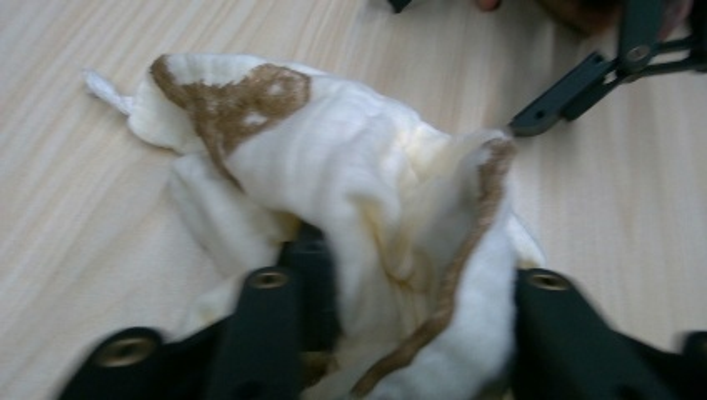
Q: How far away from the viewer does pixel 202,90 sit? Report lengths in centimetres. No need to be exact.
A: about 11 cm
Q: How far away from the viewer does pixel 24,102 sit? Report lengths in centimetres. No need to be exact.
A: about 14 cm
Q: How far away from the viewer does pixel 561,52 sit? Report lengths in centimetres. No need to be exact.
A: about 20 cm
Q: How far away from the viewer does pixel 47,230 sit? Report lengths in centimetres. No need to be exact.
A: about 12 cm
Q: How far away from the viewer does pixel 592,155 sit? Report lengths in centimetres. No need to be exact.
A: about 17 cm
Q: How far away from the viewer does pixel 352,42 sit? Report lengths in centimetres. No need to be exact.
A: about 18 cm
